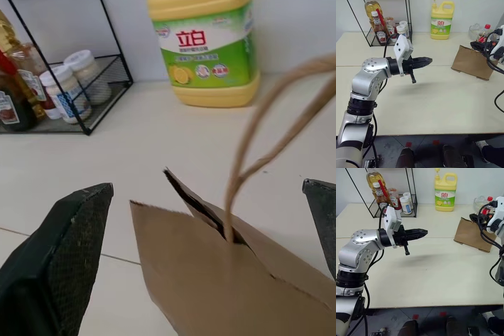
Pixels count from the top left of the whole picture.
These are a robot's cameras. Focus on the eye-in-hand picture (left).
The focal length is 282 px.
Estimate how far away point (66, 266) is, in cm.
6.5
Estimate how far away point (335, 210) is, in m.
0.082
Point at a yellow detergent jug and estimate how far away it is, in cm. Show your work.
Pixel: (205, 48)
Endpoints: (162, 54), (254, 45)
Apparent size = sqrt((254 - 162)^2 + (54 - 45)^2) = 92 px
Real size: about 14.2 cm
Depth = focal length * real size / apparent size = 282 * 14.2 / 92 = 43.5 cm
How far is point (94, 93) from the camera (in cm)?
55.9
